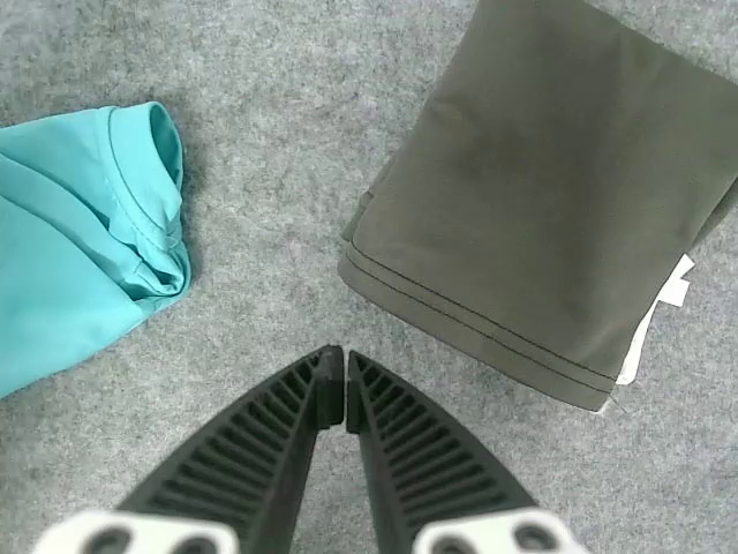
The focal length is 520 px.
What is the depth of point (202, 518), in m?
0.078
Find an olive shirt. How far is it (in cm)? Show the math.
Position in the image: (554, 196)
Endpoints: (459, 349), (645, 38)
Span in the image = √((645 - 459)² + (349 - 38)²) = 362 px
True span ≈ 16.2 cm
Distance from the camera = focal length · true span / span in the image = 520 · 16.2 / 362 = 23.3 cm
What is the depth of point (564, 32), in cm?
23.3
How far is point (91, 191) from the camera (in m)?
0.253
